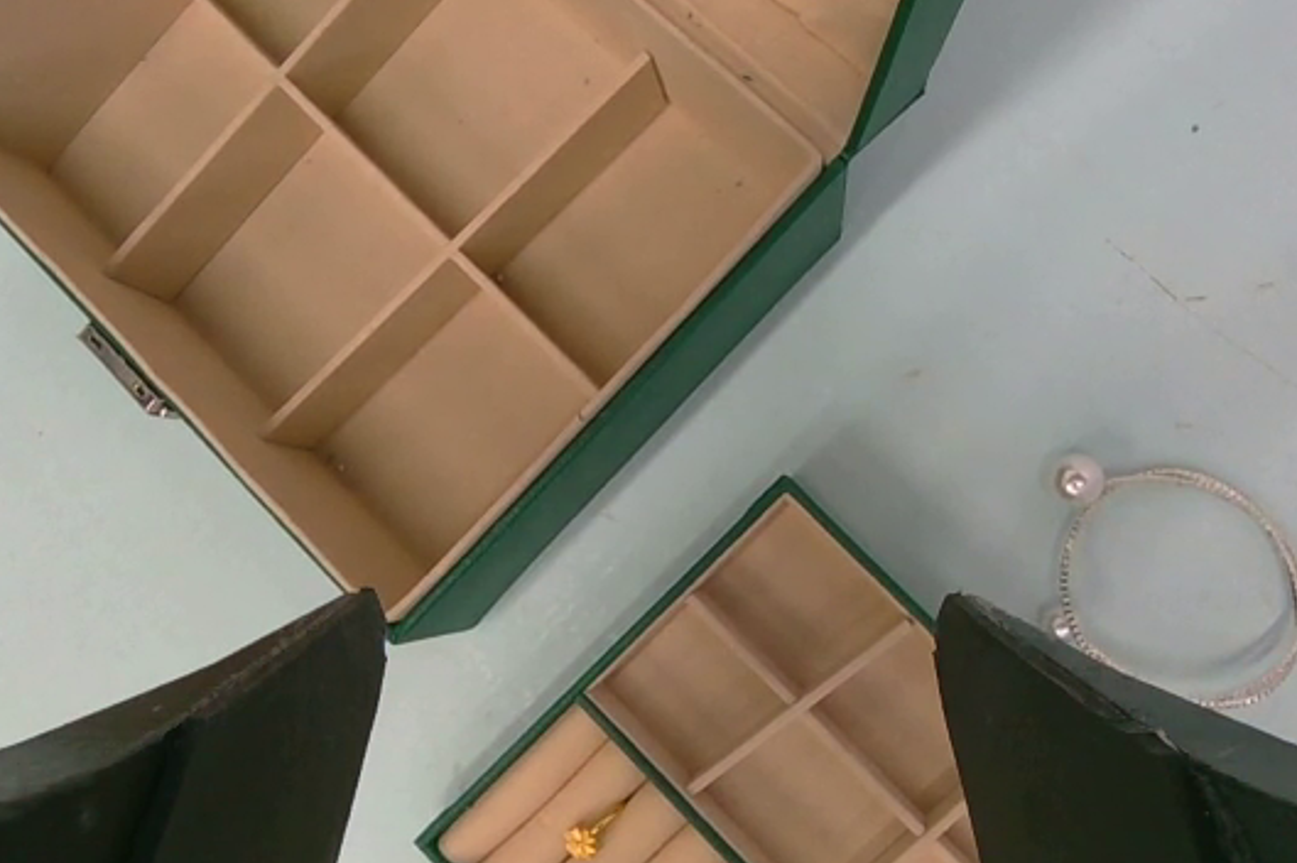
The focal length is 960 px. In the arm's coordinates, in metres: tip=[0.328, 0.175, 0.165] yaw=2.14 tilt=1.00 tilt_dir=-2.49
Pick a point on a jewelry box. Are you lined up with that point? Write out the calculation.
Jewelry box: pixel (722, 851)
Where the gripper would land, going straight down: (727, 611)
Offset right in the image ≈ -0.002 m
Offset up in the image ≈ -0.068 m
Image right, in the arm's axes = (cos(yaw), sin(yaw)) = (cos(2.14), sin(2.14)) = (-0.539, 0.842)
Image up, in the arm's axes = (-sin(yaw), cos(yaw)) = (-0.842, -0.539)
Move = offset right × image right + offset up × image up = -0.002 × (-0.539, 0.842) + (-0.068) × (-0.842, -0.539) = (0.058, 0.035) m
Target = tip + move = (0.328, 0.175) + (0.058, 0.035) = (0.386, 0.210) m
Distance to move = √(0.058² + 0.035²) = 0.068 m
Lined up (within 0.02 m)? 0.068 ≥ 0.02, so no
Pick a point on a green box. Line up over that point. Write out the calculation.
Green box: pixel (788, 496)
Where the gripper would land, going straight down: (727, 611)
Offset right in the image ≈ 0.018 m
Offset up in the image ≈ 0.032 m
Image right, in the arm's axes = (cos(yaw), sin(yaw)) = (cos(2.14), sin(2.14)) = (-0.539, 0.842)
Image up, in the arm's axes = (-sin(yaw), cos(yaw)) = (-0.842, -0.539)
Move = offset right × image right + offset up × image up = 0.018 × (-0.539, 0.842) + 0.032 × (-0.842, -0.539) = (-0.037, -0.002) m
Target = tip + move = (0.328, 0.175) + (-0.037, -0.002) = (0.291, 0.173) m
Distance to move = √((-0.037)² + (-0.002)²) = 0.037 m
Lined up before moving (within 0.02 m)? 0.037 ≥ 0.02, so no
